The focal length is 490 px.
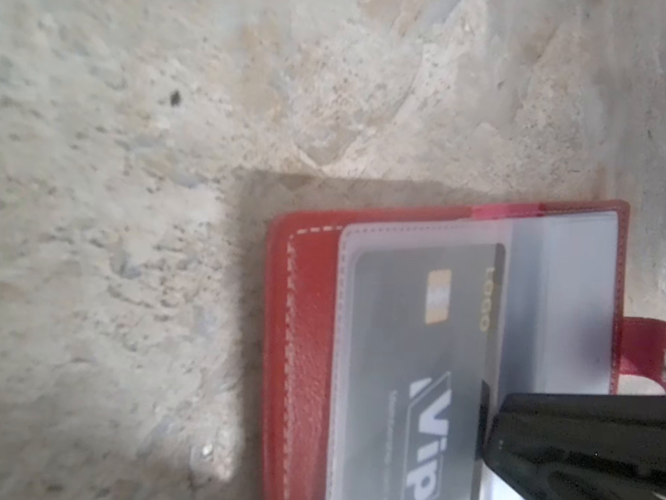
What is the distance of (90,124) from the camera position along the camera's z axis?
65 millimetres

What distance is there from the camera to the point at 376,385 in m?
0.100

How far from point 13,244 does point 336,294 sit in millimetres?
53

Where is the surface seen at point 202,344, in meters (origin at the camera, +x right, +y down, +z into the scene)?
(-0.022, 0.015, 0.079)

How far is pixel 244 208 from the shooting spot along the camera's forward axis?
8.3 cm

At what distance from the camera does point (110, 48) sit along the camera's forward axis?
67 mm

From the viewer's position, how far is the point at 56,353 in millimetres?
64

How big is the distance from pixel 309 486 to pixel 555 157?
0.392 ft

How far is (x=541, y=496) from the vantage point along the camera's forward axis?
12.7cm

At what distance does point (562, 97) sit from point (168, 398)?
0.141 meters

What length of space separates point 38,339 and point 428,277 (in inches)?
2.99

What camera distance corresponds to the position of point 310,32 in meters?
0.091

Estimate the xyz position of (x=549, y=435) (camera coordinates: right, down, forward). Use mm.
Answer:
(50, 41, 118)

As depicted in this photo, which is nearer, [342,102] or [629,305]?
[342,102]

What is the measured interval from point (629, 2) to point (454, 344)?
0.461 feet

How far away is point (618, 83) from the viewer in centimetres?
18.4

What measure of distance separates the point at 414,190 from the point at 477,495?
78mm

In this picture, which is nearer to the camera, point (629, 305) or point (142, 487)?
point (142, 487)

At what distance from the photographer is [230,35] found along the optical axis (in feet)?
0.261

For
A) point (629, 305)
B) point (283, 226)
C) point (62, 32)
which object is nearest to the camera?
point (62, 32)

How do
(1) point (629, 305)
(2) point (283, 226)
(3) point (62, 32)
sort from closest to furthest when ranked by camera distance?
(3) point (62, 32) → (2) point (283, 226) → (1) point (629, 305)

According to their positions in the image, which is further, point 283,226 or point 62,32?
point 283,226

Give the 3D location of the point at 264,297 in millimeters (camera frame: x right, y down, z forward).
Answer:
(-13, 8, 87)
